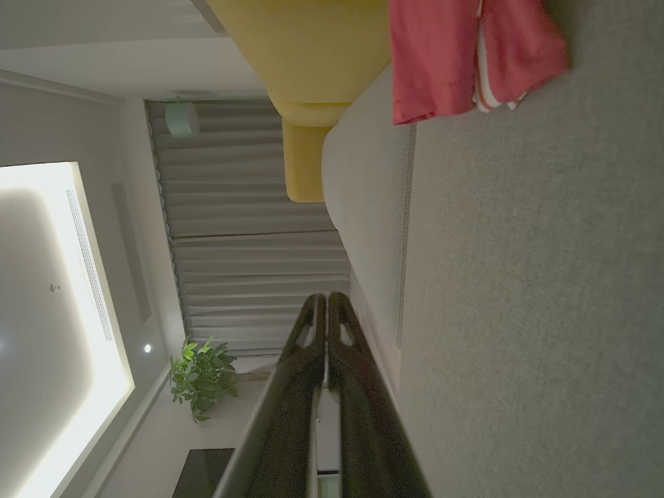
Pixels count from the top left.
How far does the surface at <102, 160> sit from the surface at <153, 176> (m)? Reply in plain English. distance from the surface at <153, 176> to the surface at <102, 160> is roughly 0.5 m
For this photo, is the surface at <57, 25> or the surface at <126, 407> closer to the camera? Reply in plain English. When the surface at <57, 25> and the surface at <126, 407> are compared by distance to the camera, the closer is the surface at <57, 25>.
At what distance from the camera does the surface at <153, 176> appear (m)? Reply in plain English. The scene depth at the surface at <153, 176> is 3.3 m.
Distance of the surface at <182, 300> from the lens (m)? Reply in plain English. The picture puts the surface at <182, 300> at a depth of 3.8 m.
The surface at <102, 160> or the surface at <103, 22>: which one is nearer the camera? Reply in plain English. Looking at the surface at <102, 160> and the surface at <103, 22>, what sits nearer the lens is the surface at <103, 22>.
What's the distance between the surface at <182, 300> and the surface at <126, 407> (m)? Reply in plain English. Measured point to point, the surface at <182, 300> and the surface at <126, 407> are 1.2 m apart.
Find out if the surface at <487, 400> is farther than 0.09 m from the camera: Yes
